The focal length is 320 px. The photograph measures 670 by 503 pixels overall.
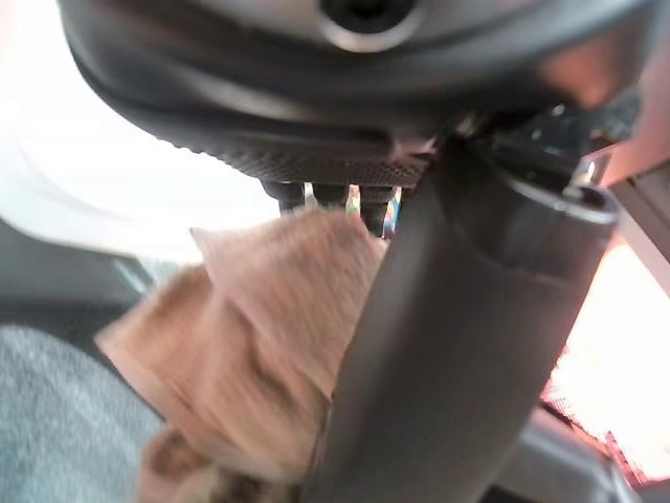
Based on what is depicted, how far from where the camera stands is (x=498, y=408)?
66mm

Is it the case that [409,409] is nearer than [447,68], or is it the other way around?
[447,68]

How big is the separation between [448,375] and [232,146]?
0.06 m

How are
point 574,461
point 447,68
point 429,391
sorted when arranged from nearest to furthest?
1. point 447,68
2. point 429,391
3. point 574,461

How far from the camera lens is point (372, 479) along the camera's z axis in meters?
0.08

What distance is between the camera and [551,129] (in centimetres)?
5.3

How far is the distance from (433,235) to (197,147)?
4.9 centimetres

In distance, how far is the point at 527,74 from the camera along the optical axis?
0.04 metres

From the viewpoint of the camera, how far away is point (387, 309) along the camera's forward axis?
0.219 ft

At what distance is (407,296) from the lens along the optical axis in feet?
0.20

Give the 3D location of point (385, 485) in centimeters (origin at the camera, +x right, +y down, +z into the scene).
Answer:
(0.8, 5.4, 7.7)

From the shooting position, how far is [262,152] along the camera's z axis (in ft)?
0.22

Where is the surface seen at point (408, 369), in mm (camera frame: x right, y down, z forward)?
(12, 22, 65)

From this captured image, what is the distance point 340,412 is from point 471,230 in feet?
0.18

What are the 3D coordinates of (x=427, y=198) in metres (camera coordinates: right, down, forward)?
(0.015, -0.012, 0.060)

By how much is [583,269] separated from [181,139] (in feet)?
0.25

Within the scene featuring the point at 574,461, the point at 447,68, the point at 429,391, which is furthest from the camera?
the point at 574,461

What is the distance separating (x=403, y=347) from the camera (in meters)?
0.06

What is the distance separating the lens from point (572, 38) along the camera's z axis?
40mm

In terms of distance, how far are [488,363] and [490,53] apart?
0.171ft

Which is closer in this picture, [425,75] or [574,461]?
[425,75]

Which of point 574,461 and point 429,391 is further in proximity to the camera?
point 574,461
